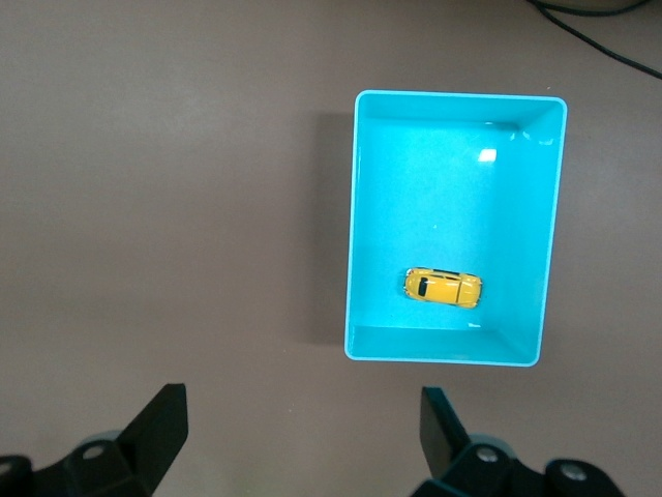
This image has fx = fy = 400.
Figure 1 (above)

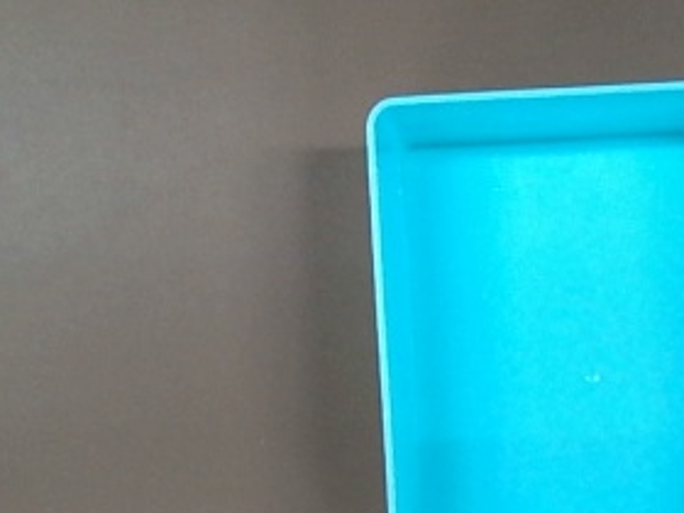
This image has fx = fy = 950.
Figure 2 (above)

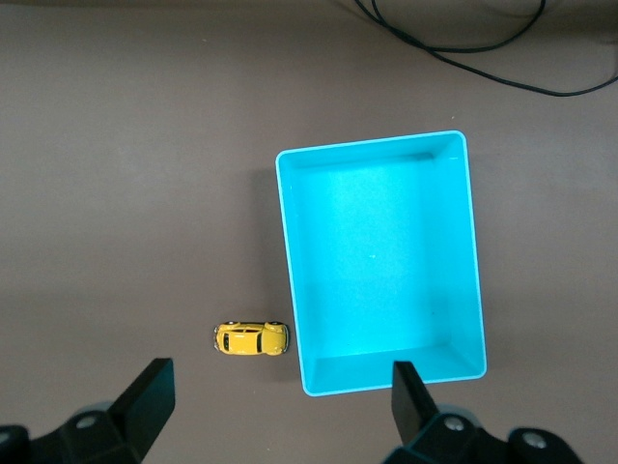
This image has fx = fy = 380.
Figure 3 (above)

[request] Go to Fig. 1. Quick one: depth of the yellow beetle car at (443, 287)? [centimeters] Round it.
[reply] roughly 55 centimeters
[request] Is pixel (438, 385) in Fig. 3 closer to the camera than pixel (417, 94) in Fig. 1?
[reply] no
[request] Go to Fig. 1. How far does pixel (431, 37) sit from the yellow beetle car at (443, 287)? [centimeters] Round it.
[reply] roughly 34 centimeters
